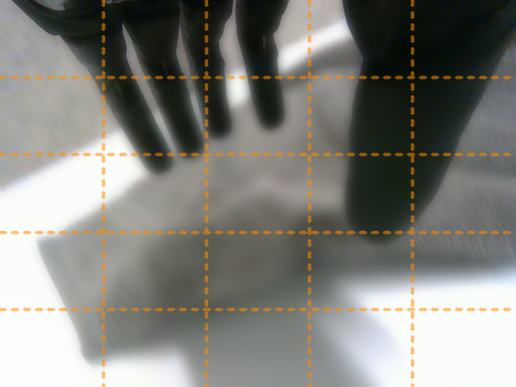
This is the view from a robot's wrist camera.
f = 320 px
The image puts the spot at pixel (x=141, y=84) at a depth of 675 mm.
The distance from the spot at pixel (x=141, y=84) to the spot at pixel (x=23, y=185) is 304 mm.
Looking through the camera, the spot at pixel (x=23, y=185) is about 589 mm away.
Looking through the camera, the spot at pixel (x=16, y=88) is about 584 mm away.
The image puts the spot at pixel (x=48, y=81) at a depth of 603 mm.
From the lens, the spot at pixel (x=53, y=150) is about 646 mm away.
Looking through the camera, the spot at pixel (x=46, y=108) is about 615 mm away.
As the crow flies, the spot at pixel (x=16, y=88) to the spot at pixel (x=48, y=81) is 55 mm.
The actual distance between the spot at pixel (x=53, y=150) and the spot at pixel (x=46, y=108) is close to 84 mm.
